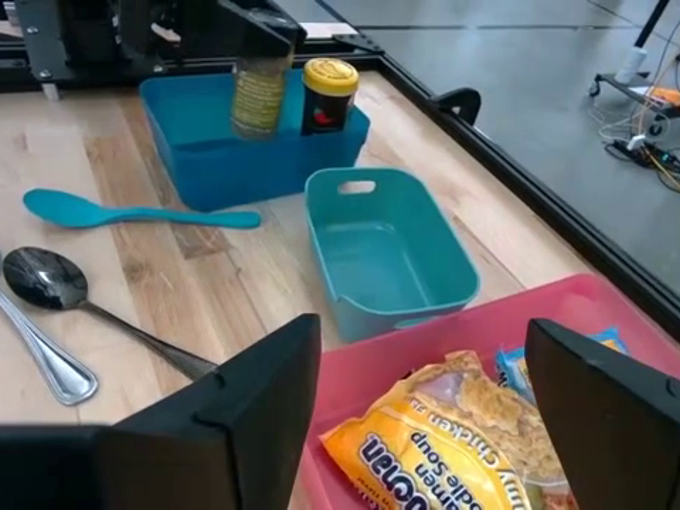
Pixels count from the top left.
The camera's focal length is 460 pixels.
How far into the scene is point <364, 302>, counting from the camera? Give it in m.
Maybe 0.369 m.
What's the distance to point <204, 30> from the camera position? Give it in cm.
Its depth is about 35.3 cm.
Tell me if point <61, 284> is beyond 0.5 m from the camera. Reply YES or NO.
NO
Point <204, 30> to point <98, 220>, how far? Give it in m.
Somewhere around 0.171 m.
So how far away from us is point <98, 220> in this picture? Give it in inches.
It's about 15.3 in away.
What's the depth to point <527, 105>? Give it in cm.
282.9 cm, roughly.
